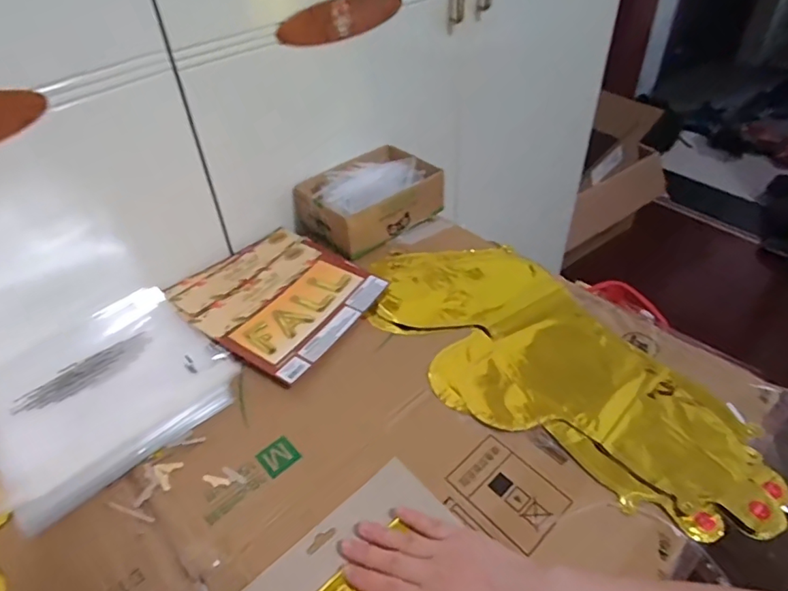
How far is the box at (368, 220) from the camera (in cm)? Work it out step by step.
Opposite edges: (305, 230), (440, 168)
Actual size: about 21.8 cm
Size in pixels = sqrt((440 - 305)^2 + (230 - 168)^2) = 149 px
Focal length: about 520 px
Depth = focal length * actual size / size in pixels = 520 * 21.8 / 149 = 76.1 cm
